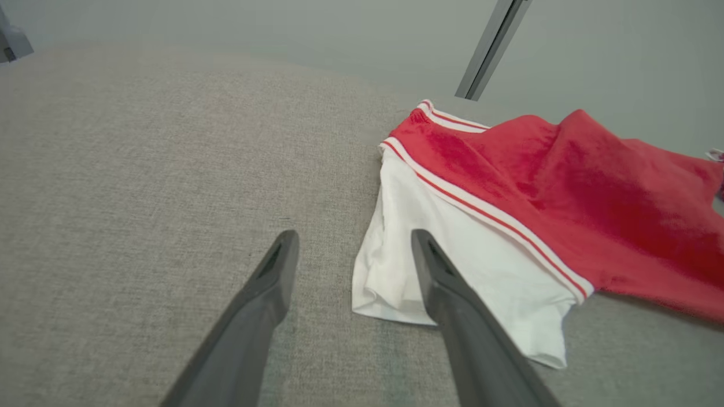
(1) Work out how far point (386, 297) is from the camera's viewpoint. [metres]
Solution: 0.141 metres
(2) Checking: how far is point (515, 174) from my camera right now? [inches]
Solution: 8.6 inches
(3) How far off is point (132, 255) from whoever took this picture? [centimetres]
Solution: 13.6 centimetres
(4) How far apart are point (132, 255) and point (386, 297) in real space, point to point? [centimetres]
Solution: 12.5 centimetres
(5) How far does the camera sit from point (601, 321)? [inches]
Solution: 6.6 inches
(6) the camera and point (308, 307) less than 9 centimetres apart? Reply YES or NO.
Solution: NO
